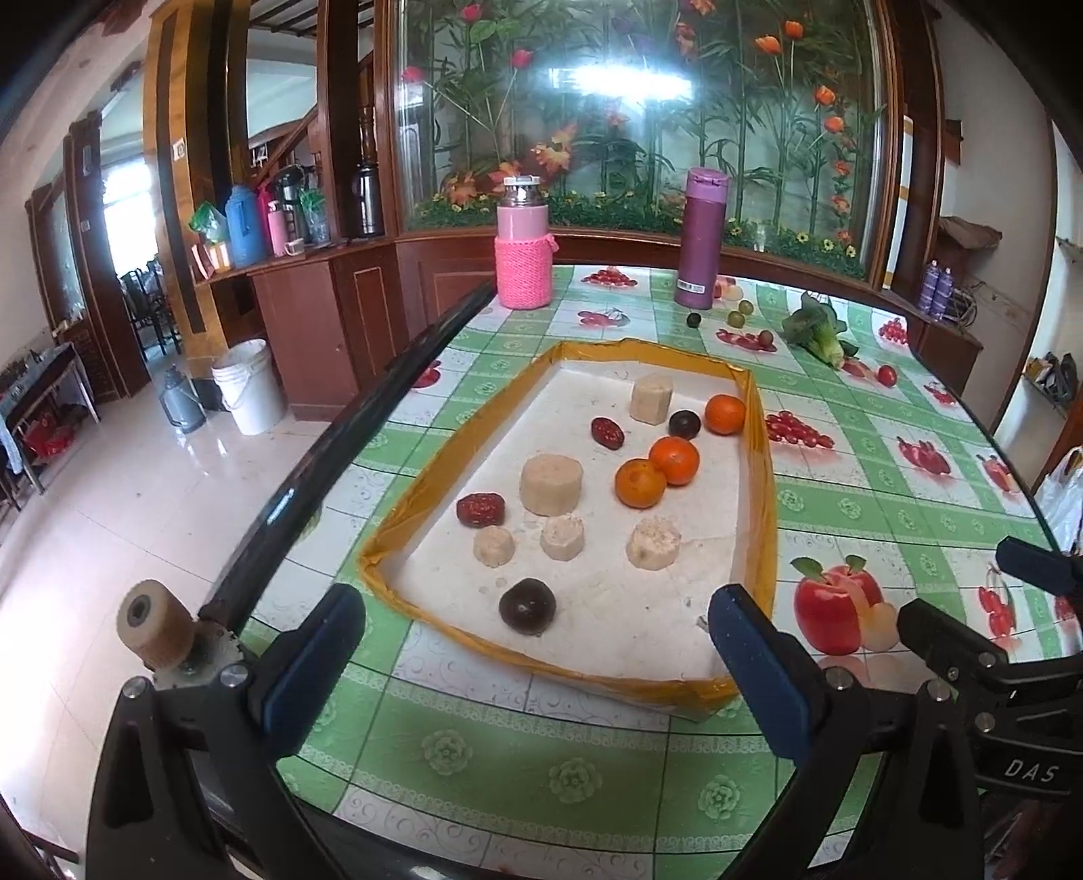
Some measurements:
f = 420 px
Would the round speckled fruit near [528, 606] make it through a 1.4 cm-wide passage? Write 1 for yes and 0 for no.
0

Hey, which is nearer the camera, the plastic bag near [216, 227] or the orange near [675, 456]?
orange

Identify whichever of the round speckled fruit near [528, 606] and the pink knitted-sleeve jar lies farther from the camera.
pink knitted-sleeve jar

